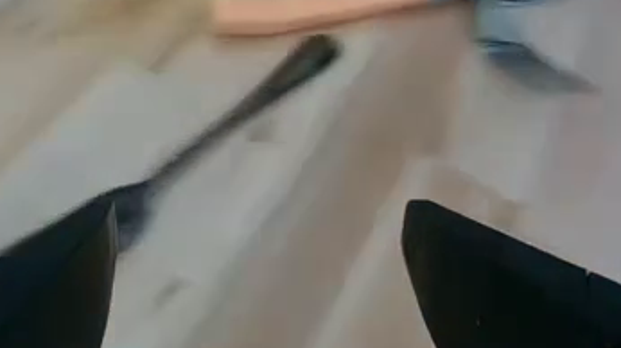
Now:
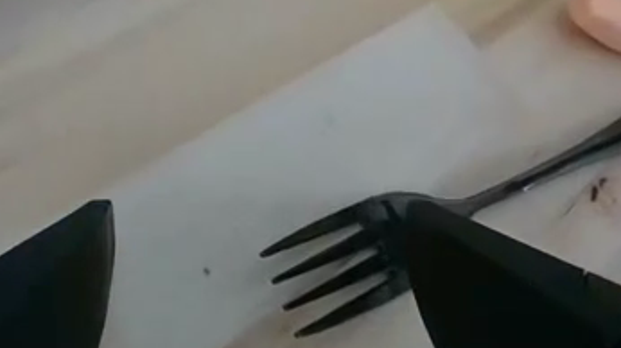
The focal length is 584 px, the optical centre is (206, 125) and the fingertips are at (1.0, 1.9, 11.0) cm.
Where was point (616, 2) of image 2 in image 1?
[244, 5]
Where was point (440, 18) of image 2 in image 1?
[125, 65]
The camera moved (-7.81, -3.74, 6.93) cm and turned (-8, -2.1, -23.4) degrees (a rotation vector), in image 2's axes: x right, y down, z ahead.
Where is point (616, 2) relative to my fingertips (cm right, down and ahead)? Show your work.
In image 1: (244, 5)
Lens distortion: small
Without the rotation = (244, 5) rotated by (8, 2.1, 23.4) degrees = (330, -51)
Parallax in x = 330 − 616 = -286 px
Pixels from centre = 330 − 206 = 124 px
Depth = (focal length × move right − pixels from centre × move ahead) ÷ parallax = (584 × (-7.81) − 124 × 6.93) ÷ (-286) = (-4561.04 − 859.32) ÷ (-286) = -5420.36 ÷ (-286) = 19.0 cm
Right of the camera ≈ 13.5 cm
Down from the camera ≈ -4.1 cm
From the fingertips = (right, down, depth) − fingertips = (13.5, -4.1, 19.0) − (1.0, 1.9, 11.0) = (12.5, -6.0, 8.0) cm
Between the fingers? no
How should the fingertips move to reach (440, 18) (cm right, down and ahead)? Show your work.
In image 1: (125, 65)
Lens distortion: small
Without the rotation = (125, 65) rotated by (8, 2.1, 23.4) degrees = (192, -40)
Parallax in x = 192 − 440 = -248 px
Pixels from centre = 192 − 206 = -14 px
Depth = (focal length × move right − pixels from centre × move ahead) ÷ parallax = (584 × (-7.81) − (-14) × 6.93) ÷ (-248) = (-4561.04 − (-97.02)) ÷ (-248) = -4464.02 ÷ (-248) = 18.0 cm
Right of the camera = (x − centre x) × depth ÷ focal length = (440 − 206) × 18.0 ÷ 584 = 7.2 cm
Down from the camera = (y − centre y) × depth ÷ focal length = (18 − 125) × 18.0 ÷ 584 = -3.3 cm
From the fingertips = (right, down, depth) − fingertips = (7.2, -3.3, 18.0) − (1.0, 1.9, 11.0) = (6.2, -5.2, 7.0) cm
Between the fingers? no
